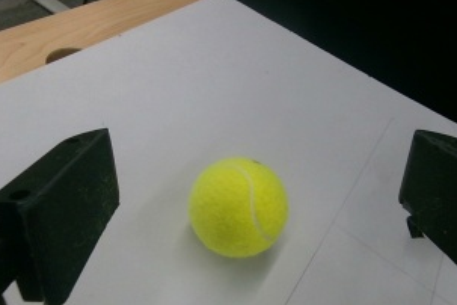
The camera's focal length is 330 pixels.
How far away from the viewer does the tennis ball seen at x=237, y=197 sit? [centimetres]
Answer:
Approximately 19.1 cm.
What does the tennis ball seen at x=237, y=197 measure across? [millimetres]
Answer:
It's about 62 mm across.
